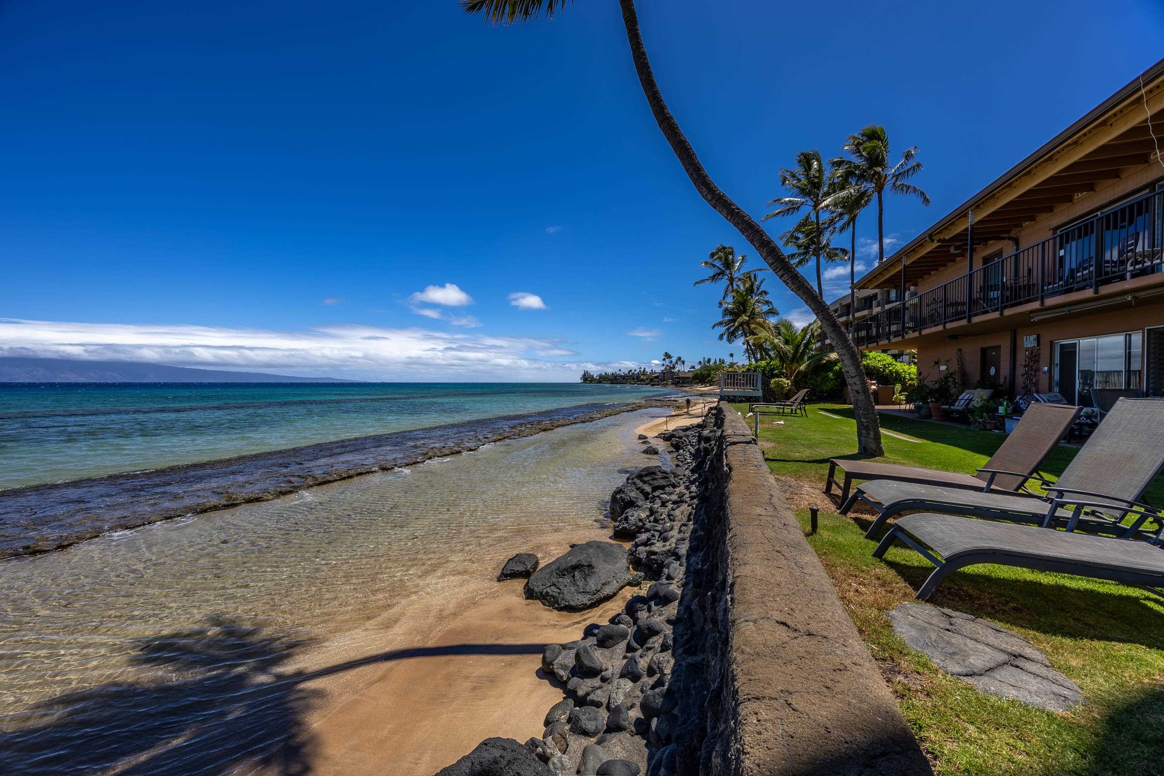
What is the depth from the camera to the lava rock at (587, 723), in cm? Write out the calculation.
Edges: (569, 721), (605, 721)
Real size parallel to the image plane ~ 25.0 cm
Size in the image = 605 - 569 = 36 px
Focal length ~ 450 px
Depth = focal length * real size / size in the image = 450 * 25.0 / 36 = 312.5 cm
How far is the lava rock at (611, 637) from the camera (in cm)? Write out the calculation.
Edges: (596, 636), (629, 636)
Real size parallel to the image plane ~ 29.9 cm
Size in the image = 629 - 596 = 33 px
Depth = focal length * real size / size in the image = 450 * 29.9 / 33 = 407.7 cm
